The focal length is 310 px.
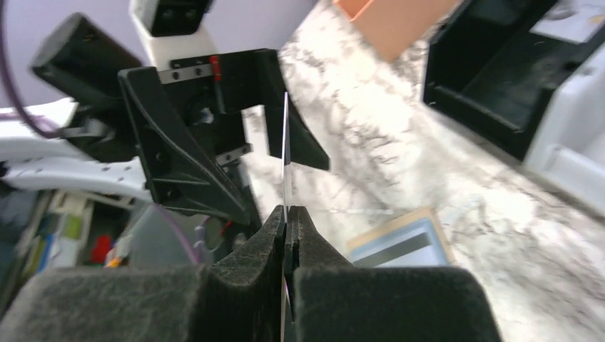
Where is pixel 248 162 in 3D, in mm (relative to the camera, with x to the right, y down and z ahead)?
(-106, -21, 583)

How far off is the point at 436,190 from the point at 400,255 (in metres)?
0.075

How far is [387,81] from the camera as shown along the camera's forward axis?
1.342 ft

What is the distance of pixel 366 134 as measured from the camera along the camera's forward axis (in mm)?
402

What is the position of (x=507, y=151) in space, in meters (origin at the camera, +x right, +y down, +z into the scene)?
(0.165, -0.018, 0.249)

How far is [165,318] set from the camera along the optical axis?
1.19 inches

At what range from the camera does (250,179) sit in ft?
1.821

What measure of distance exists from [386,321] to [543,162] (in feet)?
0.832

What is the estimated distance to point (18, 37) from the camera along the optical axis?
1.761ft

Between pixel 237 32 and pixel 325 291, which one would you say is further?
pixel 237 32

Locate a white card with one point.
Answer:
[285, 136]

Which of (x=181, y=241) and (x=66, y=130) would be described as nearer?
(x=66, y=130)

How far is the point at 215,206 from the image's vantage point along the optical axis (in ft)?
0.703

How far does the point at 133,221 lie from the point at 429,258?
0.890 metres

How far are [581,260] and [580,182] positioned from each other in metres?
0.058

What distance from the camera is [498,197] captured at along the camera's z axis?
268 millimetres

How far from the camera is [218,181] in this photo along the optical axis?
0.201 meters

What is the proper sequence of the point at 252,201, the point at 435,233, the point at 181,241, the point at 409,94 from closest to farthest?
the point at 435,233 → the point at 409,94 → the point at 252,201 → the point at 181,241
